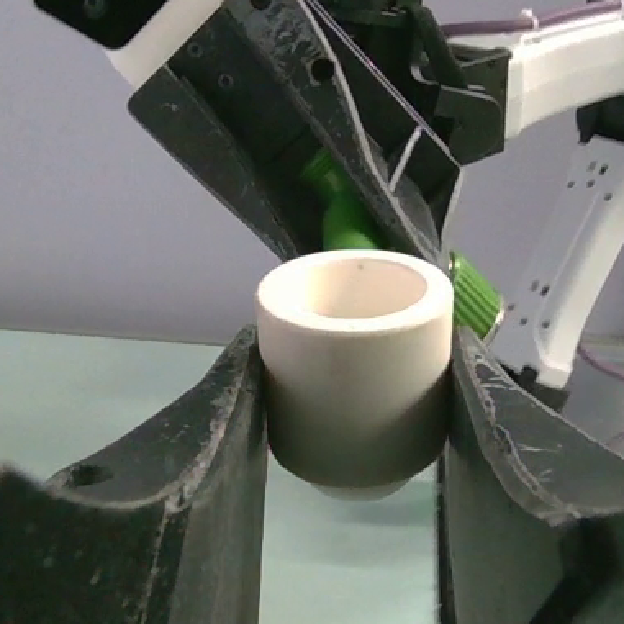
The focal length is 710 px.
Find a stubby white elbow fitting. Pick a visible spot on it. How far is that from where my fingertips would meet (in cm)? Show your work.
Where the fingertips would meet: at (363, 339), depth ≈ 14.9 cm
Stubby white elbow fitting: at (328, 413), depth ≈ 11.1 cm
Ahead = object depth - fingertip depth = 11.1 - 14.9 = -3.8 cm
Right of the fingertips ≈ -0.5 cm
Down from the fingertips ≈ 0.7 cm
Distance = sqrt(ahead^2 + right^2 + down^2) = sqrt((-3.8)^2 + (-0.5)^2 + 0.7^2) = 3.9 cm
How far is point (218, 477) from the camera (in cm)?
7.9
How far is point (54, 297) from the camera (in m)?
0.930
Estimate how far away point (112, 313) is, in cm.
93.5
